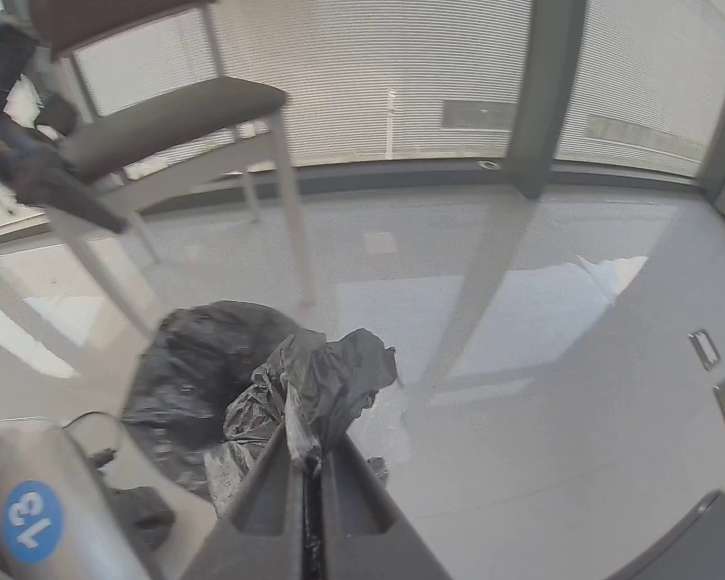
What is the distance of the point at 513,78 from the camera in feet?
2.594

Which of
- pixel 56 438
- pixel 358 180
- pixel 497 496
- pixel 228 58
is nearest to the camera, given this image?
pixel 56 438

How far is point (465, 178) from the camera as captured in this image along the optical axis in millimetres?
967

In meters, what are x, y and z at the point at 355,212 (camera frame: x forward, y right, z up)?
(0.897, -0.017, 0.239)

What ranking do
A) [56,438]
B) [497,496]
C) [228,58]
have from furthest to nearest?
[228,58], [497,496], [56,438]

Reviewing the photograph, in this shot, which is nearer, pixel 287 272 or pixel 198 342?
pixel 198 342

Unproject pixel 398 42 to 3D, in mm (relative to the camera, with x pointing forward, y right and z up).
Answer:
(691, 134, 704)

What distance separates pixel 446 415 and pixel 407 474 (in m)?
0.125

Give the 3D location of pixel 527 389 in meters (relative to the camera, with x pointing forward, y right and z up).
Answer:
(0.541, 0.328, -0.195)

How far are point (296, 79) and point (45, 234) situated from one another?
123.1 cm

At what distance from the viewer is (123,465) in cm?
39.3

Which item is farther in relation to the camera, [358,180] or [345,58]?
[358,180]

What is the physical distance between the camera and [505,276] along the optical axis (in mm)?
730

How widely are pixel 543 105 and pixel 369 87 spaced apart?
21.58 inches

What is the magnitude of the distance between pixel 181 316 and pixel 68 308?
2.229 feet

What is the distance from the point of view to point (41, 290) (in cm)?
63.2

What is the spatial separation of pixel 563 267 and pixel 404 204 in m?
0.505

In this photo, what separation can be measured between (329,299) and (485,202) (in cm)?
64.0

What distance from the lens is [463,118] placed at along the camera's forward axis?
34.96 inches

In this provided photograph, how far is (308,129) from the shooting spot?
2.811 ft

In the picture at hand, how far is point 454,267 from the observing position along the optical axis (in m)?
0.748

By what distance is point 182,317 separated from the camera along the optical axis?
1.119 feet

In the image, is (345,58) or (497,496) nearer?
(497,496)
